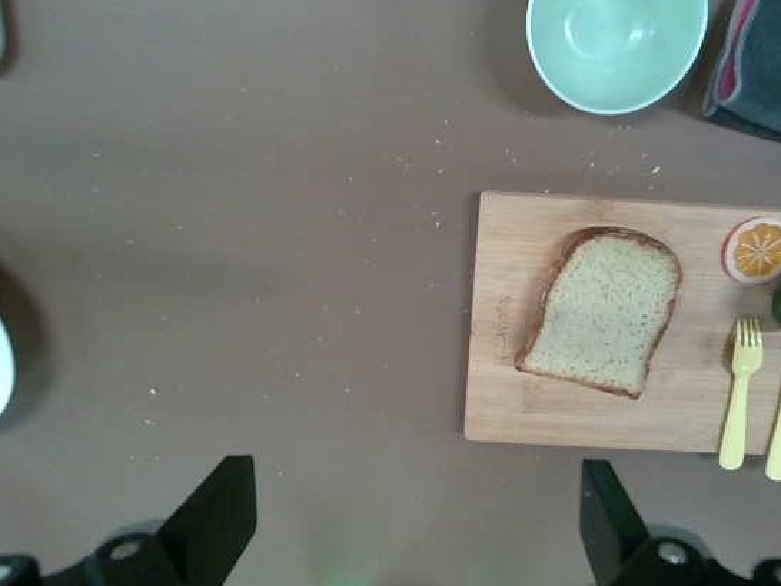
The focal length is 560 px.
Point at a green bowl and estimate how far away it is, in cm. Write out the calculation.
Location: (617, 12)
Opposite edges: (527, 20), (707, 20)
Apparent size = 707 − 527 = 180 px
True size ≈ 11.8 cm
Distance = focal length × true size / apparent size = 560 × 11.8 / 180 = 36.7 cm
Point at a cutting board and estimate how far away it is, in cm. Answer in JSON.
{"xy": [511, 405], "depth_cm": 51.3}
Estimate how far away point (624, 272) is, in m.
0.451
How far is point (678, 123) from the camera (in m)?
0.437
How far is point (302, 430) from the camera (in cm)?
54.1
